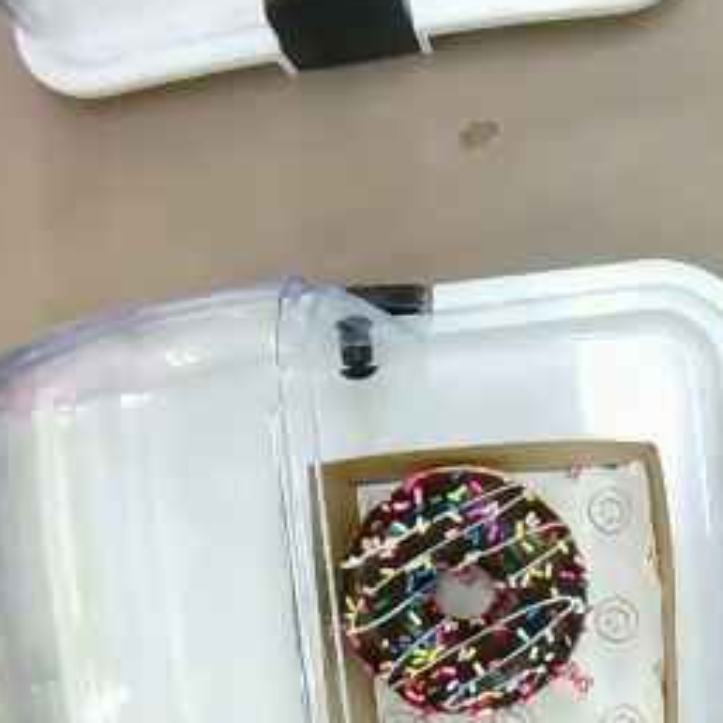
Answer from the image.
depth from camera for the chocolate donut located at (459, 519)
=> Around 37.0 centimetres
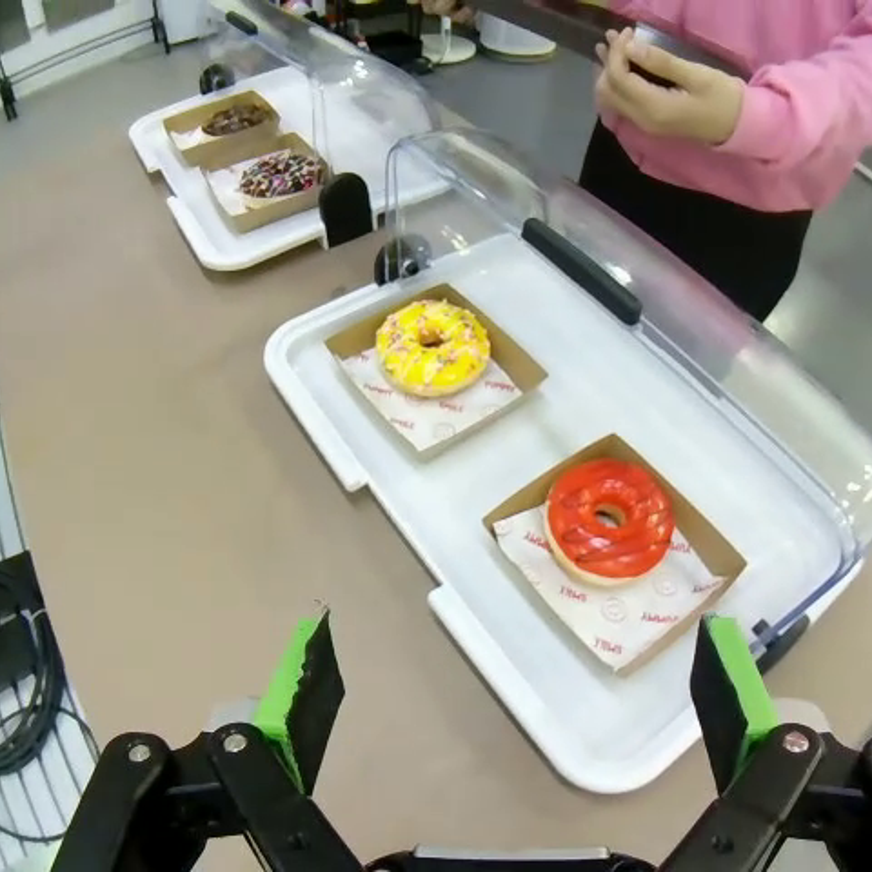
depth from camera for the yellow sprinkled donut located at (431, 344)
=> Around 55.5 centimetres
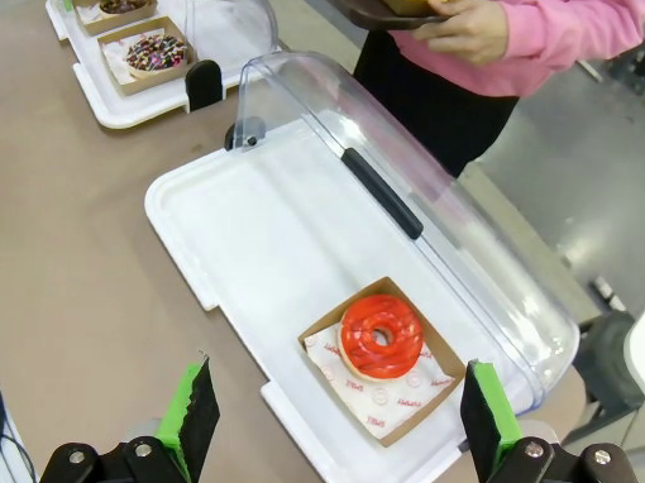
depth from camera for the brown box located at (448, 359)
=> Around 48.4 centimetres
